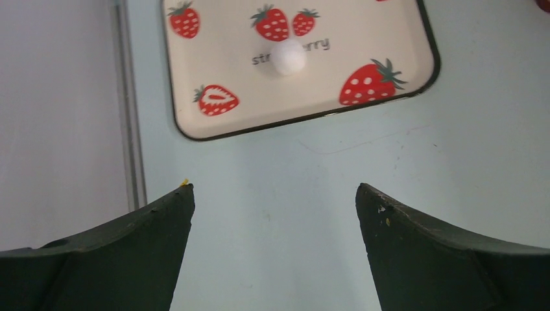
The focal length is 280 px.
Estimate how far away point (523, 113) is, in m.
0.327
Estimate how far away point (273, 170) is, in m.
0.370
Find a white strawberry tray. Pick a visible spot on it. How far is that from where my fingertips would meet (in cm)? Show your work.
Where the fingertips would meet: pixel (274, 191), depth ≈ 14.9 cm
White strawberry tray: pixel (365, 38), depth ≈ 37.1 cm
Ahead = object depth − fingertip depth = 37.1 − 14.9 = 22.2 cm
Right of the fingertips ≈ 12.0 cm
Down from the fingertips ≈ -17.6 cm
Distance = √(ahead² + right² + down²) = √(22.2² + 12.0² + (-17.6)²) = 30.8 cm
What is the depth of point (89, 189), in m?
0.380
